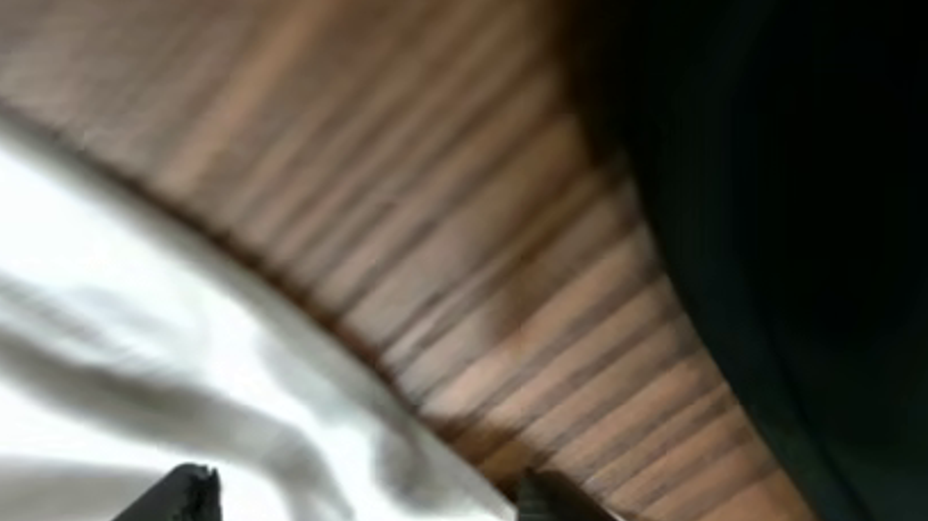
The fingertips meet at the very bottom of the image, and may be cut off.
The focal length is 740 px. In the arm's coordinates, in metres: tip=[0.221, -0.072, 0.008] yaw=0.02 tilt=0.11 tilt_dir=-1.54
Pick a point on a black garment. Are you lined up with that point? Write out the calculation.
Black garment: pixel (858, 117)
Going straight down, the gripper lands at: (368, 399)
Error right in the image ≈ 0.054 m
Error up in the image ≈ 0.048 m
Image right, in the arm's axes = (cos(yaw), sin(yaw)) = (cos(0.02), sin(0.02)) = (1.000, 0.020)
Image up, in the arm's axes = (-sin(yaw), cos(yaw)) = (-0.020, 1.000)
Move = error right × image right + error up × image up = 0.054 × (1.000, 0.020) + 0.048 × (-0.020, 1.000) = (0.053, 0.049) m
Target = tip + move = (0.221, -0.072) + (0.053, 0.049) = (0.274, -0.023) m
Distance to move = √(0.053² + 0.049²) = 0.072 m
Lined up (within 0.02 m)? 0.072 ≥ 0.02, so no
